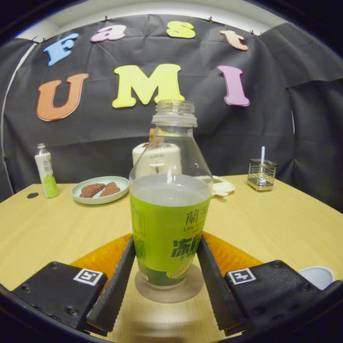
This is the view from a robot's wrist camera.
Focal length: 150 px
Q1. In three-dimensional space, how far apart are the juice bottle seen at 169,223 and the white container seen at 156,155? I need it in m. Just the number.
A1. 0.052

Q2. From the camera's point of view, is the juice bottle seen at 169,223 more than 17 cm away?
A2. no

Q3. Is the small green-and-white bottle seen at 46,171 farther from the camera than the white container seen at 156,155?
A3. yes

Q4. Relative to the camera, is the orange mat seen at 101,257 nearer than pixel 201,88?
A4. yes

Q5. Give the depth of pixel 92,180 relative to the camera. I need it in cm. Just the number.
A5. 49.5

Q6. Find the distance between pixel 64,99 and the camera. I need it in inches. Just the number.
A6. 20.1

